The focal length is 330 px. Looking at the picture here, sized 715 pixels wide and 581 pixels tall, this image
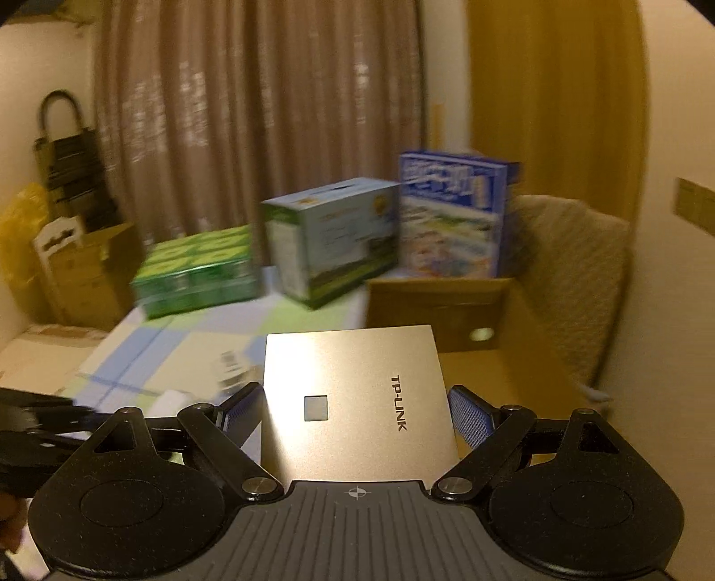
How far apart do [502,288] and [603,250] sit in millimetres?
437

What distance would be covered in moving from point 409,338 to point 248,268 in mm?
563

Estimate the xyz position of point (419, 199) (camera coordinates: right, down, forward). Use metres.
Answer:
(0.128, -0.222, 0.644)

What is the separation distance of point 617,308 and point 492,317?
2.019 ft

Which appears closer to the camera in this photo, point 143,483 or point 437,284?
point 143,483

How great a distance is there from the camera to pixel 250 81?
48.32 inches

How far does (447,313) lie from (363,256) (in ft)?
0.894

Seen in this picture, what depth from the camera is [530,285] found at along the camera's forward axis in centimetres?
69.5

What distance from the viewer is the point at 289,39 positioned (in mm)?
1154

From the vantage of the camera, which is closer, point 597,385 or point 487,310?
point 487,310

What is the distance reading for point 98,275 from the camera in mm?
1025

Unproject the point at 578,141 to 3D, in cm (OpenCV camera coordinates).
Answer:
(51.4, -38.8, 57.5)

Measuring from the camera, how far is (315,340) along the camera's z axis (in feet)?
0.503

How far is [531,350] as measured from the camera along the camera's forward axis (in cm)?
37.7

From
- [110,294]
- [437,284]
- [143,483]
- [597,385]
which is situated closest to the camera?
[143,483]

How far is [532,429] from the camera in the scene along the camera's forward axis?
79 mm

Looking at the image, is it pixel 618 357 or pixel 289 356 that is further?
pixel 618 357

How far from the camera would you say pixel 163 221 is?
163.5 centimetres

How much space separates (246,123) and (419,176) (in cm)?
109.2

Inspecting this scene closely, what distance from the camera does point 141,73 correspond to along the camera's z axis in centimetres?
118.4

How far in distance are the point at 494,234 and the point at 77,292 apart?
4.949ft

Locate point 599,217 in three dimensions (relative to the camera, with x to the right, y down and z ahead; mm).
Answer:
(572, -216, 613)

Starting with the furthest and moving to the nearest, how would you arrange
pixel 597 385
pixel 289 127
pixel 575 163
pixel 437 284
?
pixel 289 127, pixel 597 385, pixel 575 163, pixel 437 284
